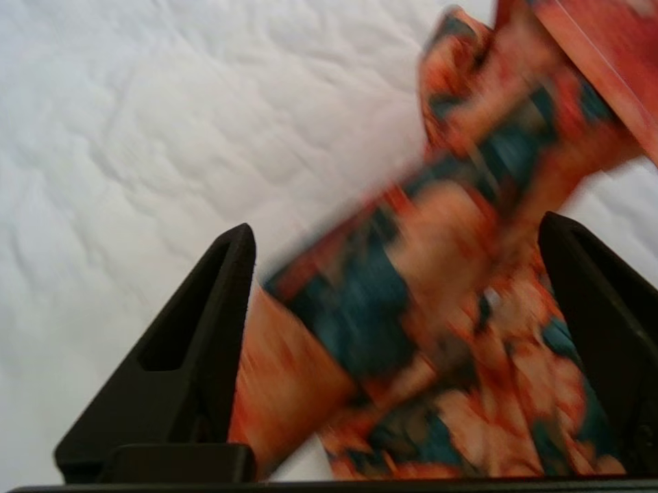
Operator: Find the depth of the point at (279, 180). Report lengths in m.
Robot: About 0.475 meters from the camera.
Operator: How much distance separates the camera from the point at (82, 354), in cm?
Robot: I'd say 42.8 centimeters.
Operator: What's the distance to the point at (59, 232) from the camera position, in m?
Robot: That's 0.465 meters.
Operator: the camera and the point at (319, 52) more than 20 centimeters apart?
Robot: yes
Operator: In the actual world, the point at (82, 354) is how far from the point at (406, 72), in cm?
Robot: My estimate is 44.8 centimeters.
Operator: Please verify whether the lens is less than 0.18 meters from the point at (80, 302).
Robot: no
